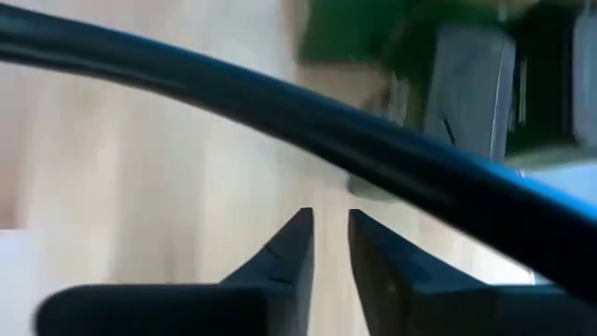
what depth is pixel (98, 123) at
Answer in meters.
0.202 m

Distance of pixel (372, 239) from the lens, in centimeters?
7.9 cm

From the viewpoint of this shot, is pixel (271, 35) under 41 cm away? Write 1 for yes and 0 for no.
1

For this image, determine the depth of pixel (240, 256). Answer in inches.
6.4 in

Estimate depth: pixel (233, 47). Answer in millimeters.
177 mm

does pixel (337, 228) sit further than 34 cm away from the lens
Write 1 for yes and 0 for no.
0

